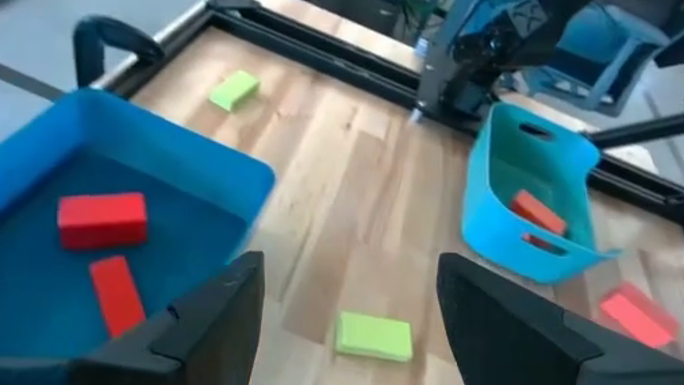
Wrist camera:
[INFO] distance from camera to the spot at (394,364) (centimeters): 35.7
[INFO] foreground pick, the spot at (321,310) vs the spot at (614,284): spot at (321,310)
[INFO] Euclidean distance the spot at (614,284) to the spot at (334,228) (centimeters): 33.4
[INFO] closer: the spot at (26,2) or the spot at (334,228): spot at (334,228)
